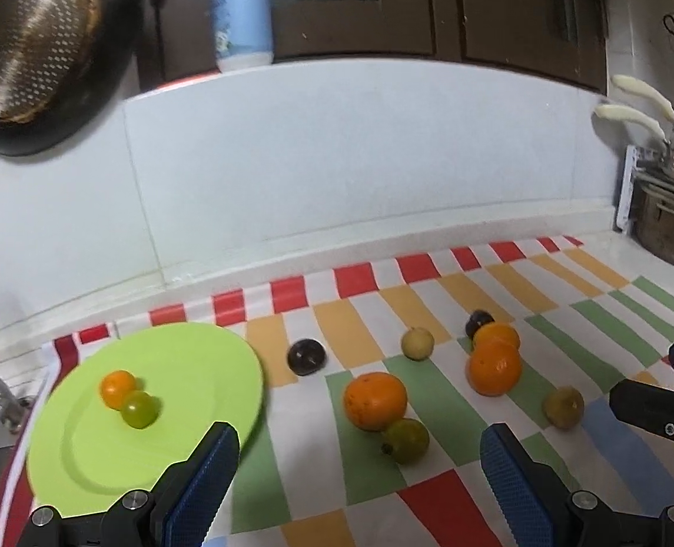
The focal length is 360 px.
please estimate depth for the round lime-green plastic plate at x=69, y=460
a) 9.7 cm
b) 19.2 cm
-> b)
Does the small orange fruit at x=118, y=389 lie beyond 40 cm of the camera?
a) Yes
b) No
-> b)
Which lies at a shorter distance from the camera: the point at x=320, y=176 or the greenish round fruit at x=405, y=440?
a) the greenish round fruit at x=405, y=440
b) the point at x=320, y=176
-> a)
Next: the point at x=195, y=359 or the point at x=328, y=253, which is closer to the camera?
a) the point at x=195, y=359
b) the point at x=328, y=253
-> a)
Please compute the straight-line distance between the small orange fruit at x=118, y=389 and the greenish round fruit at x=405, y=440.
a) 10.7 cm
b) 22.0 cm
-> b)
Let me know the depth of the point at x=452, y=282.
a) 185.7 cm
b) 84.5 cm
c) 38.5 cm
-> c)
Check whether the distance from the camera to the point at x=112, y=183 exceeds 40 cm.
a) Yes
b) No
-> b)
